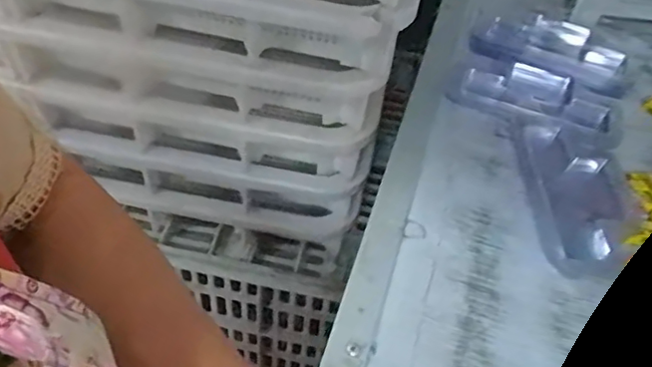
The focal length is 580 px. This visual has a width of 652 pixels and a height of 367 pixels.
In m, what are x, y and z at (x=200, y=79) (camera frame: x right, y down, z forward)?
(-0.104, -0.087, 0.488)

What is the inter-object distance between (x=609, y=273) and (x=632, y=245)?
0.103ft

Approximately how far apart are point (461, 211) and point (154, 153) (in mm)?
299

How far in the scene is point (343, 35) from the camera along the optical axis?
0.421 meters

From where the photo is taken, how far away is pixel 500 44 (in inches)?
20.51

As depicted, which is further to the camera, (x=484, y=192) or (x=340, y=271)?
(x=340, y=271)

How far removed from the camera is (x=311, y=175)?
0.564m

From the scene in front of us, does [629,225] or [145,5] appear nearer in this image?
[629,225]

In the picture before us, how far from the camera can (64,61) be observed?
498mm

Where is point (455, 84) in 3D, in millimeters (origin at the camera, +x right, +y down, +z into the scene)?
(109, -83, 492)

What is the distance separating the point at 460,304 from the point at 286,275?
29.5 cm

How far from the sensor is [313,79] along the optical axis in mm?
454

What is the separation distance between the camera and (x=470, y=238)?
40.6 centimetres

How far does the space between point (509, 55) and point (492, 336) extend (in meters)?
0.266

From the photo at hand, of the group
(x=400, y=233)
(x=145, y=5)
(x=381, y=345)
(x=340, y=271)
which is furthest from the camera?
(x=340, y=271)

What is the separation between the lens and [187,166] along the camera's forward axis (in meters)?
0.557

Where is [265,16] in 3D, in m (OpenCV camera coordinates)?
(-0.043, -0.119, 0.416)

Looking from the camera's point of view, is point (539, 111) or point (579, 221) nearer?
point (579, 221)

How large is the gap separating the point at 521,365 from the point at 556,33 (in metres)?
0.323

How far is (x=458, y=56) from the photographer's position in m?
0.525

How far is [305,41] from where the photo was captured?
45.4 cm

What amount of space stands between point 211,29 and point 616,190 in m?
0.334

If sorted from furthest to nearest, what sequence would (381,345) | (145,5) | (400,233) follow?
(145,5), (400,233), (381,345)
